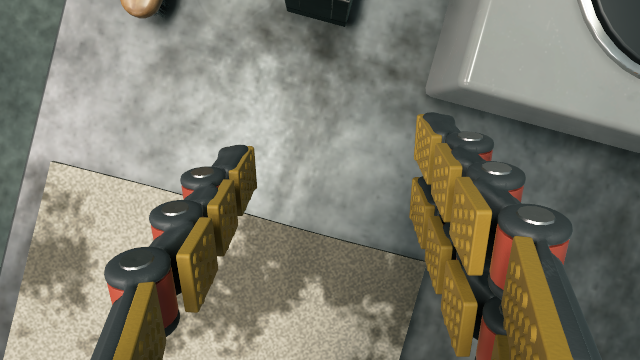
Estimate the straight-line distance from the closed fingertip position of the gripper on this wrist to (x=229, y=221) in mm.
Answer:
41

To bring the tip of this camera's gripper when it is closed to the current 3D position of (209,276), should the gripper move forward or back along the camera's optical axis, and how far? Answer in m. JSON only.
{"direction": "back", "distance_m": 0.039}

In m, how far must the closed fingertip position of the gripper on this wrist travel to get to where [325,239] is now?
0.22

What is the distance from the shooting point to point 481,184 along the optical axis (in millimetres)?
117

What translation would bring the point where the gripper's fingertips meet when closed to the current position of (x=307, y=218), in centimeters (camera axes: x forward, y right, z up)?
(22.2, -1.5, -2.9)

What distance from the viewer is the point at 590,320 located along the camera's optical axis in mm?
394

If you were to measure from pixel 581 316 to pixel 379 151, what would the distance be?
1.024 feet

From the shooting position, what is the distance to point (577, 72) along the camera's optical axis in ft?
1.02

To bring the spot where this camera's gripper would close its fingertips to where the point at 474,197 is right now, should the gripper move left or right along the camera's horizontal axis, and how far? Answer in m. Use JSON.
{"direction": "right", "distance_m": 0.032}

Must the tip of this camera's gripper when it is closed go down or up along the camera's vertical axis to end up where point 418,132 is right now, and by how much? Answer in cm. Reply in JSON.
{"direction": "up", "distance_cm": 2.0}

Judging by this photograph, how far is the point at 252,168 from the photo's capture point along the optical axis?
0.592ft

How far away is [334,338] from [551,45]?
27.5 cm

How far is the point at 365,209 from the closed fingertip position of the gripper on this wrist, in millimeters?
225

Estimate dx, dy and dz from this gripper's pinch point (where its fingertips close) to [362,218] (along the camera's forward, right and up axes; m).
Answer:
(0.222, 0.031, -0.029)

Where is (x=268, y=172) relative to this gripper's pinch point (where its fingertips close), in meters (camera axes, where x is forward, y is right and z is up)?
(0.220, -0.048, 0.009)

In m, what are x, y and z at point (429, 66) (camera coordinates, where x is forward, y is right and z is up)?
(0.385, 0.090, 0.094)

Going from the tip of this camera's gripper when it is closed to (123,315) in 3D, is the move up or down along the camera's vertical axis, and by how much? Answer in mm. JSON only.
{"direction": "down", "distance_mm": 24}

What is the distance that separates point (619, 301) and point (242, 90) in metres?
0.36

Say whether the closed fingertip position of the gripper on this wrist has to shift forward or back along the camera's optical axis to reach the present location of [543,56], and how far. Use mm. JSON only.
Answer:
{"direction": "forward", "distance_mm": 142}

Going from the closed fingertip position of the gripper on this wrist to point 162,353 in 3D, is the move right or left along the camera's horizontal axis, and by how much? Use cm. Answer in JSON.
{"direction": "left", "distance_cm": 4.1}
